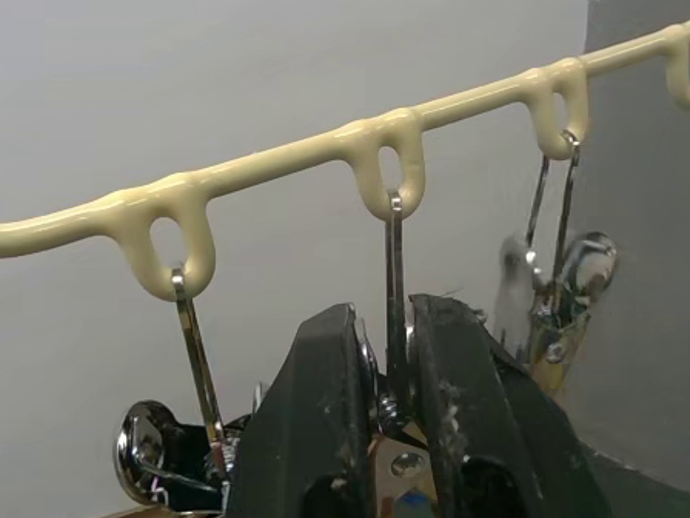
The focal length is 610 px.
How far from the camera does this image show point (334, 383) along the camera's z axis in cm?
7.7

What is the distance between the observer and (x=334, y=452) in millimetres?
67

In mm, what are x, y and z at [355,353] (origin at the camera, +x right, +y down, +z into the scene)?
(1, 14, 87)

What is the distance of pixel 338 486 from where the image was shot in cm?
6.4

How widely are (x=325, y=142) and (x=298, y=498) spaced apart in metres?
0.077

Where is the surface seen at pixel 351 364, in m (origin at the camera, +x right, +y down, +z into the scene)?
(0.001, 0.014, 0.083)

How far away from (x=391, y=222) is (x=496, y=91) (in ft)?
0.139

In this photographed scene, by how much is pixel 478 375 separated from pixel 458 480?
1.6 cm

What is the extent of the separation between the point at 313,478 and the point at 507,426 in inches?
0.88

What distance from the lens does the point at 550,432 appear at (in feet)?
0.228

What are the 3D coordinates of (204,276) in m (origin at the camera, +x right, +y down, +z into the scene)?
(-0.029, 0.004, 0.125)

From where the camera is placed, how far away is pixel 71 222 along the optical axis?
0.361 ft

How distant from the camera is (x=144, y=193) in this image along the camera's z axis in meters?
0.113

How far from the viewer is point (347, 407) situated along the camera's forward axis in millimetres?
73

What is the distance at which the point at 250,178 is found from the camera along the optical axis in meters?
0.122

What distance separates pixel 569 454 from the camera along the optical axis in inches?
2.65
